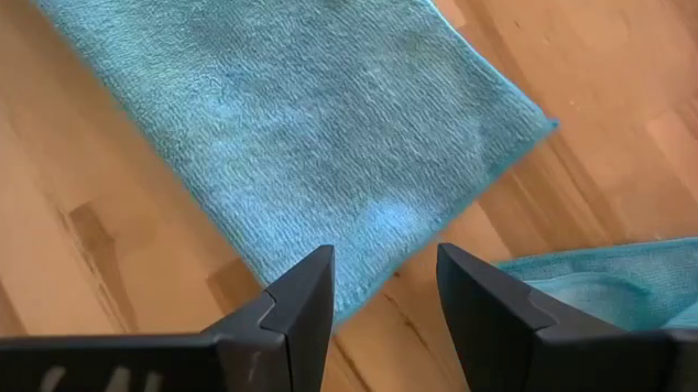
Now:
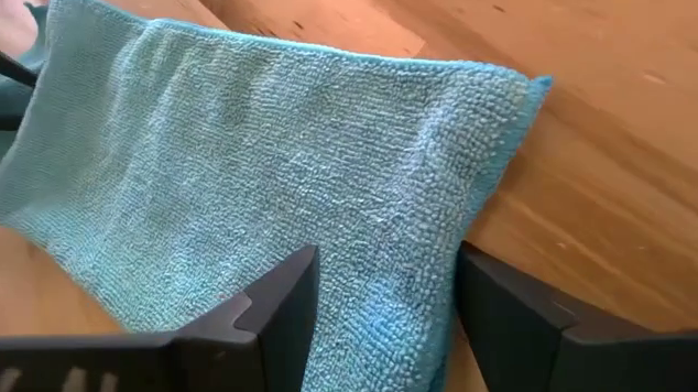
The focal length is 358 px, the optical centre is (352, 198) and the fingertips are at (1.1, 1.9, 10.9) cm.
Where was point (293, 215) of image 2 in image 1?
[353, 112]
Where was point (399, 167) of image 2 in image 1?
[443, 127]
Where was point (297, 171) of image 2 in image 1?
[370, 82]
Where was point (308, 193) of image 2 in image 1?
[371, 103]
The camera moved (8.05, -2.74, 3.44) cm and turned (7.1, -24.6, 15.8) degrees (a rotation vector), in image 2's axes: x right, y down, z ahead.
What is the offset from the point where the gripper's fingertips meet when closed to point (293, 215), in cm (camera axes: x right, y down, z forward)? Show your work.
Same point in image 1: (353, 112)
Lens distortion: small
Without the rotation = (353, 112) rotated by (-7.1, 24.6, -15.8) degrees = (493, 134)
Parallax in x = 493 - 293 = 200 px
Pixels from centre = 493 - 352 = 141 px
Depth = (focal length * move right - pixels from centre * move ahead) / parallax = (358 * 8.05 - 141 * 3.44) / 200 = (2881.9 - 485.04) / 200 = 2396.86 / 200 = 12.0 cm
Right of the camera = (x - centre x) * depth / focal length = (293 - 352) * 12.0 / 358 = -2.0 cm
Down from the camera = (y - centre y) * depth / focal length = (215 - 198) * 12.0 / 358 = 0.6 cm
From the fingertips = (right, down, depth) - fingertips = (-2.0, 0.6, 12.0) - (1.1, 1.9, 10.9) = (-3.1, -1.3, 1.1) cm
Is that point where the fingertips would close? maybe
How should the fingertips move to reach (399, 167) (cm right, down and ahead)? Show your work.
Same point in image 1: (443, 127)
Lens distortion: small
Without the rotation = (443, 127) rotated by (-7.1, 24.6, -15.8) degrees = (609, 111)
Parallax in x = 609 - 399 = 210 px
Pixels from centre = 609 - 352 = 257 px
Depth = (focal length * move right - pixels from centre * move ahead) / parallax = (358 * 8.05 - 257 * 3.44) / 210 = (2881.9 - 884.08) / 210 = 1997.82 / 210 = 9.5 cm
Right of the camera = (x - centre x) * depth / focal length = (399 - 352) * 9.5 / 358 = 1.2 cm
Down from the camera = (y - centre y) * depth / focal length = (167 - 198) * 9.5 / 358 = -0.8 cm
From the fingertips = (right, down, depth) - fingertips = (1.2, -0.8, 9.5) - (1.1, 1.9, 10.9) = (0.1, -2.7, -1.4) cm
Is that point where the fingertips would close? no
